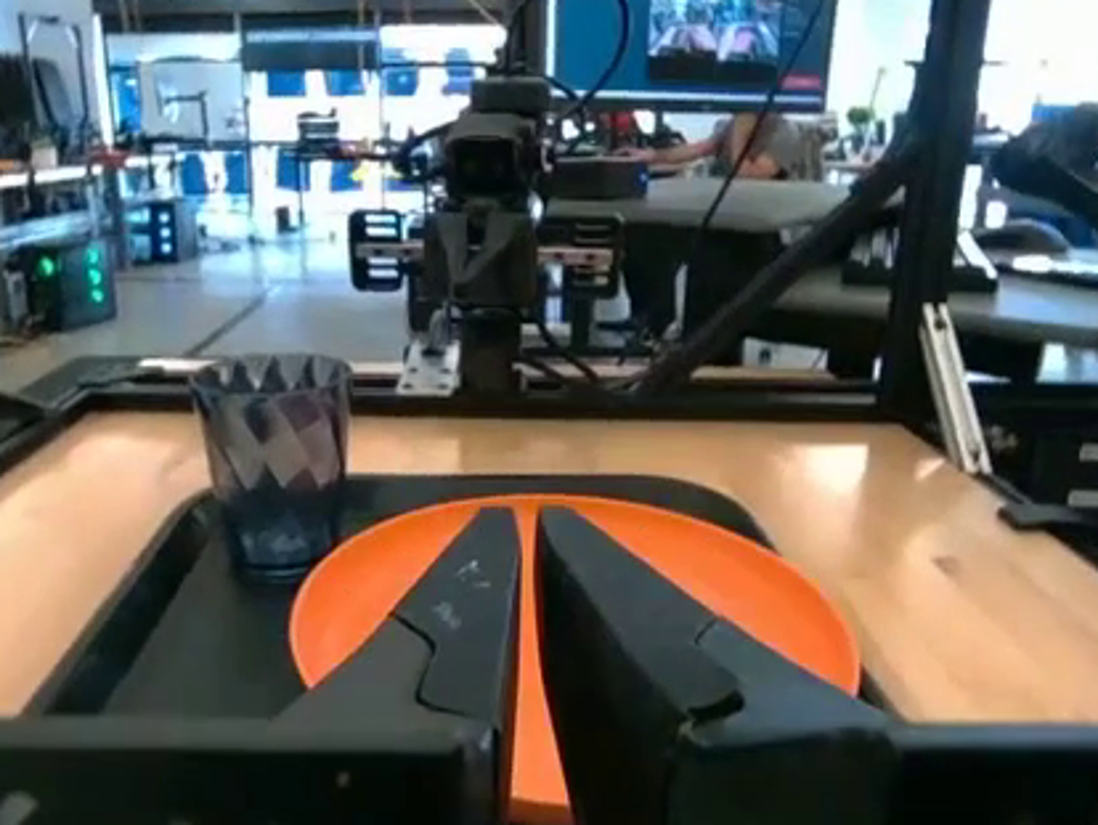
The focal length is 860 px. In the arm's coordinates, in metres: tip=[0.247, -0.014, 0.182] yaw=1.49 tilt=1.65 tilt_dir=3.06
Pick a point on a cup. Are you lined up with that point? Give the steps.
Cup: pixel (245, 436)
Where the gripper would land if it went straight down: below the image
Offset right in the image ≈ -0.122 m
Offset up in the image ≈ 0.351 m
Image right, in the arm's axes = (cos(yaw), sin(yaw)) = (cos(1.49), sin(1.49)) = (0.081, 0.997)
Image up, in the arm's axes = (-sin(yaw), cos(yaw)) = (-0.997, 0.081)
Move = offset right × image right + offset up × image up = -0.122 × (0.081, 0.997) + 0.351 × (-0.997, 0.081) = (-0.360, -0.093) m
New position = tip + move = (0.247, -0.014) + (-0.360, -0.093) = (-0.113, -0.107) m
Length of the move = √((-0.360)² + (-0.093)²) = 0.372 m
Lined up (within 0.02 m)? 0.372 ≥ 0.02, so no
